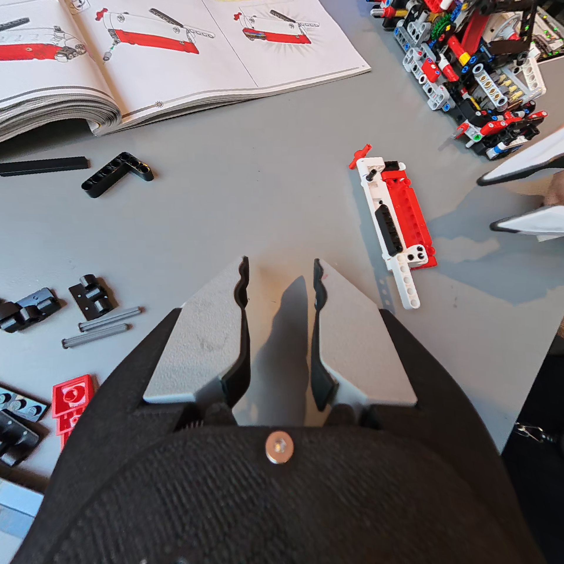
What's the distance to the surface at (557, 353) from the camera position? 23.2 cm
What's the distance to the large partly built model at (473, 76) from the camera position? 23.8 cm
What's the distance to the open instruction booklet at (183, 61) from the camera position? 19.4 cm
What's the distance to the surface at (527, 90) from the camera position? 22.7 cm
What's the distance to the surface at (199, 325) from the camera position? 8.5 cm
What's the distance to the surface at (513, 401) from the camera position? 17.6 cm
